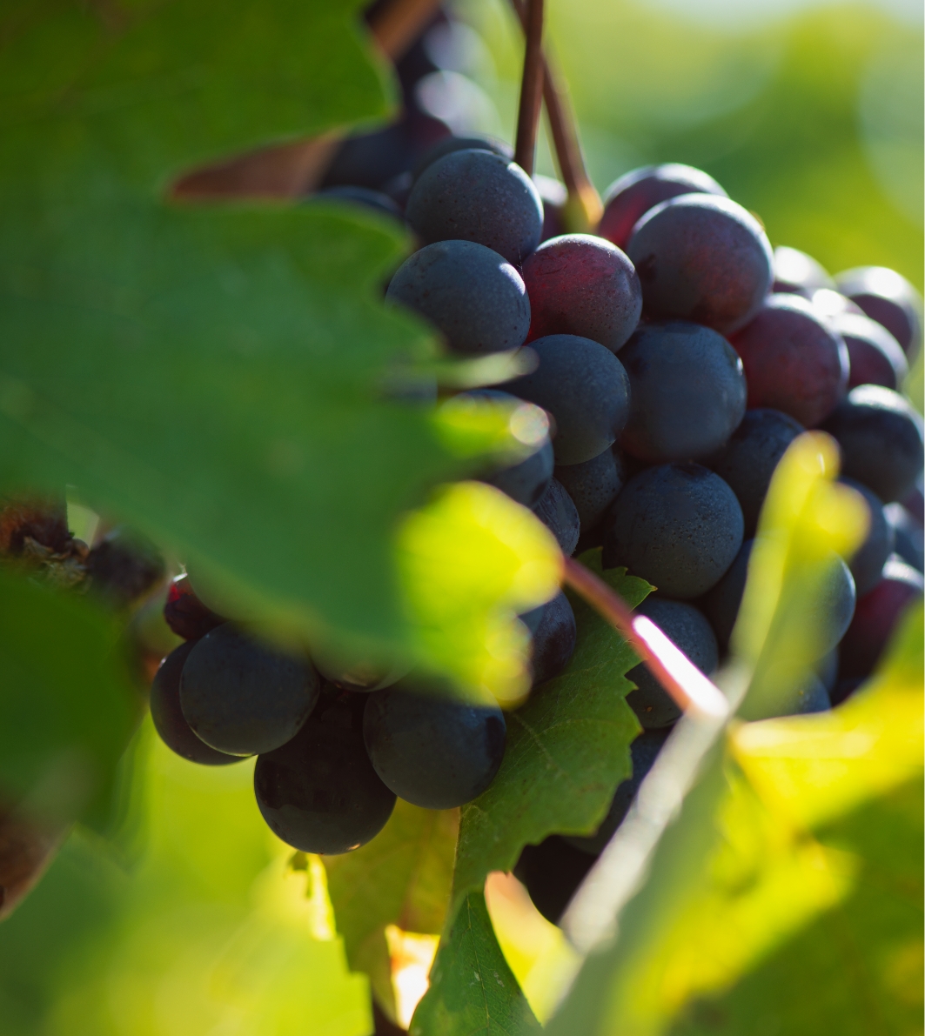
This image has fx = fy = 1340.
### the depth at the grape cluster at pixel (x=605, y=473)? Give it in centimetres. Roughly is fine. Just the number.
14

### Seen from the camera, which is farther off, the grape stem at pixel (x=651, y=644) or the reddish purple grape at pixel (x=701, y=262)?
reddish purple grape

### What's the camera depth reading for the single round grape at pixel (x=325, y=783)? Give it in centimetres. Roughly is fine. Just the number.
14

